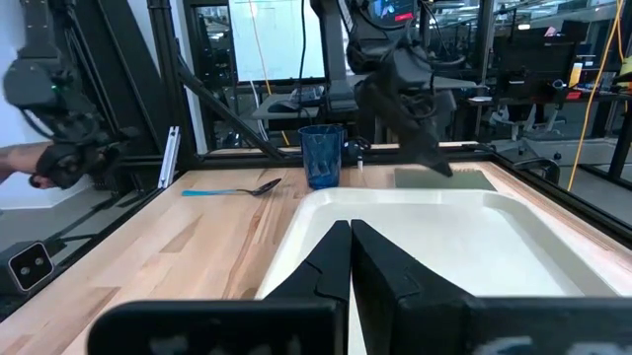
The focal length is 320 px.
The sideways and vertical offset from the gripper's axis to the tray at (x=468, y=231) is 19.8 cm right and 17.5 cm down.
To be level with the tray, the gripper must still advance 30.7 cm.
